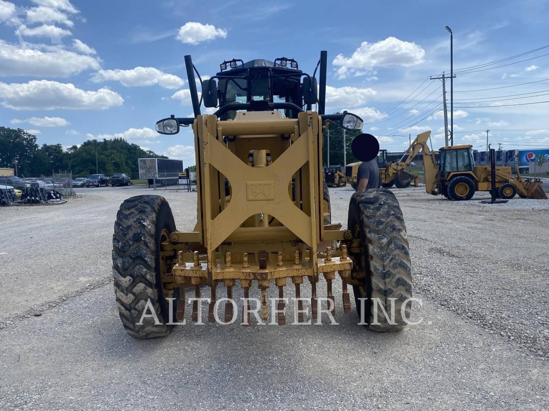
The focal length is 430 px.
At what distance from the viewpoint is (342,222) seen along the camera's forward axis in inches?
476

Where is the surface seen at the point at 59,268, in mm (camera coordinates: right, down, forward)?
(-3589, 1061, 7109)

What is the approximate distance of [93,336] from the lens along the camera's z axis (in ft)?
13.4

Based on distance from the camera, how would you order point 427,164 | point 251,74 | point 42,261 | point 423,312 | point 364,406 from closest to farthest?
point 364,406 < point 423,312 < point 251,74 < point 42,261 < point 427,164

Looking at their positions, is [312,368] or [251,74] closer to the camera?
[312,368]

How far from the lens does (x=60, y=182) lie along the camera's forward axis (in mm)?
33469

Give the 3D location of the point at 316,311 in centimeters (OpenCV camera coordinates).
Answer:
(34, 86, 346)

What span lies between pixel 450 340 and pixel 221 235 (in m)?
2.21

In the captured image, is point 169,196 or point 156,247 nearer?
point 156,247

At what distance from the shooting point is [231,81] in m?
5.87

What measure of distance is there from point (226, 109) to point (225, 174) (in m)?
1.41

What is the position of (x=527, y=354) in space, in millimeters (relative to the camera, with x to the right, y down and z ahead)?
(2004, 1188, 3377)

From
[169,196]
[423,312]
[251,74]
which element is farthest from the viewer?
[169,196]

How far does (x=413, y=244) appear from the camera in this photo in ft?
27.6

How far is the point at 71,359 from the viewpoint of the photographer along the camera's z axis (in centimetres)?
359

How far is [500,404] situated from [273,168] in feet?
7.36

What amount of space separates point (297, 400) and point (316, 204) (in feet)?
4.99

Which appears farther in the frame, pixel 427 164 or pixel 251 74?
pixel 427 164

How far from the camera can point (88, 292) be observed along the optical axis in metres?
5.61

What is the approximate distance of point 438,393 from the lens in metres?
2.90

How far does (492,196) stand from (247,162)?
16.3 m

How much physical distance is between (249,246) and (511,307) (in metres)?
2.86

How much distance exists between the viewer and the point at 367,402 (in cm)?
281
